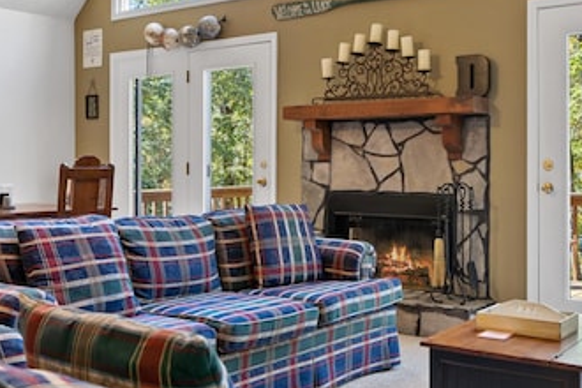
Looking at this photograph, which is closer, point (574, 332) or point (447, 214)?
point (574, 332)

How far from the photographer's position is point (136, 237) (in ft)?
11.0

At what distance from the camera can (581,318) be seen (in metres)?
2.66

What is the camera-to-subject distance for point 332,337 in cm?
345

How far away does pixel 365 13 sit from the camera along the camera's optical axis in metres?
5.20

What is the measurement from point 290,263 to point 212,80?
2850 mm

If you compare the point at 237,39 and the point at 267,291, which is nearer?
the point at 267,291

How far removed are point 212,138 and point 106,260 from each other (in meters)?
3.18

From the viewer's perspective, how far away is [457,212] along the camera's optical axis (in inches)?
189

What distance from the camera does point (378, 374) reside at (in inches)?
146

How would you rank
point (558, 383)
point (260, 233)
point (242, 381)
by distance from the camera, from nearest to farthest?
1. point (558, 383)
2. point (242, 381)
3. point (260, 233)

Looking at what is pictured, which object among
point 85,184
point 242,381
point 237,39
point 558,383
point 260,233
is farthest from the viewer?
point 237,39

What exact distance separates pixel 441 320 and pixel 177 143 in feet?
9.72

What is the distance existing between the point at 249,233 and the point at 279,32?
2.37 meters

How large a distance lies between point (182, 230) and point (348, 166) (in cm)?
198

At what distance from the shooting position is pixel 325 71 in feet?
17.3

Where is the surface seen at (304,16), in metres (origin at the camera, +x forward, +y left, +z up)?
(5.50, -0.10, 1.31)

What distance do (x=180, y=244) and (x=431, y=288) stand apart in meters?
2.01

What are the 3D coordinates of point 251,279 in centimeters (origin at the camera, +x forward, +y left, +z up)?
(373, 19, -42)

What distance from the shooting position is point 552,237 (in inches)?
175

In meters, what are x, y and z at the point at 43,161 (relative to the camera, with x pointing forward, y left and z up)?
(7.02, 2.26, 0.30)

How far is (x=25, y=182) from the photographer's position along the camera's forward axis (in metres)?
6.90

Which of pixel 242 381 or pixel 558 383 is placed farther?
pixel 242 381
